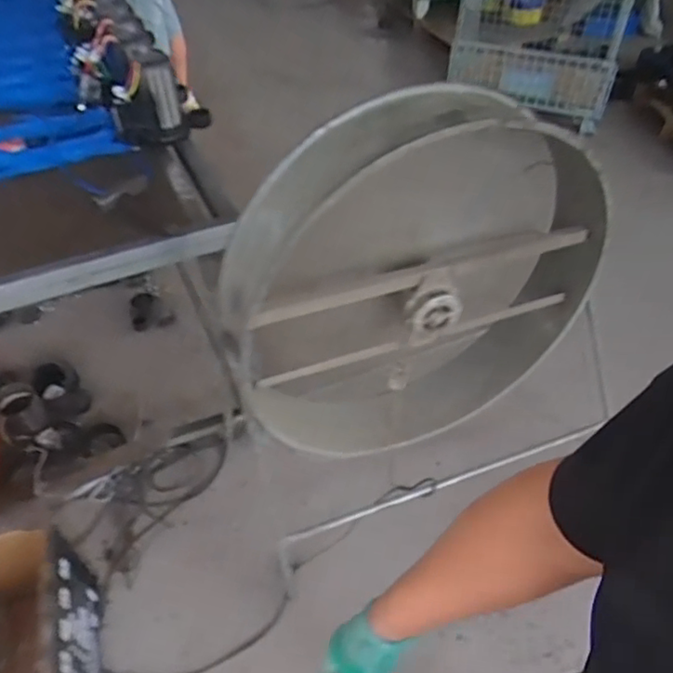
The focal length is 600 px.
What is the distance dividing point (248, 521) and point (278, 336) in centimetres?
65.3

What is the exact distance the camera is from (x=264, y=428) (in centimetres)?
125.5

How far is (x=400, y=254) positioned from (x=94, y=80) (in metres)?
0.78

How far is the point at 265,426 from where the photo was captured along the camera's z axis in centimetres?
125.0

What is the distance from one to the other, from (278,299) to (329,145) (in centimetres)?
27.7

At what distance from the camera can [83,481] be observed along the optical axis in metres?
1.63

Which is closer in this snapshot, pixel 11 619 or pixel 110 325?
pixel 11 619

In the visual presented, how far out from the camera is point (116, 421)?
1832mm

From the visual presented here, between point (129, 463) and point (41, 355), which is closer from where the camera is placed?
point (129, 463)

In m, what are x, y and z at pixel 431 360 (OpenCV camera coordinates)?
(0.245, 0.061, 1.533)

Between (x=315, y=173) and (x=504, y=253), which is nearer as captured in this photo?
(x=315, y=173)

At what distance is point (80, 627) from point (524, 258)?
3.975 feet

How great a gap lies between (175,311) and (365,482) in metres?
0.92

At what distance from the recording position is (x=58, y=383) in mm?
1846

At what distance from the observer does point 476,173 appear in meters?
1.28

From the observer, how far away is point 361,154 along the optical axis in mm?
988

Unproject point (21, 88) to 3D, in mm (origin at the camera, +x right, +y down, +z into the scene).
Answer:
(-818, -644, 1552)

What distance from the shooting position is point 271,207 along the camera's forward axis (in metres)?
1.06

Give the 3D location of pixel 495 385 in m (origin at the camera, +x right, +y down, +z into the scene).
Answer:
(0.444, 0.136, 1.662)

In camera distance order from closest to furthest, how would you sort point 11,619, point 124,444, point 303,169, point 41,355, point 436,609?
point 436,609, point 303,169, point 11,619, point 124,444, point 41,355

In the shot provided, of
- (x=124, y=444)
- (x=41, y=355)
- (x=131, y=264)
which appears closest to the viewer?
(x=131, y=264)

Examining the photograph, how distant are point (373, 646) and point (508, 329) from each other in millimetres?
1044

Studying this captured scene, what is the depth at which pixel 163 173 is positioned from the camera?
1350 millimetres
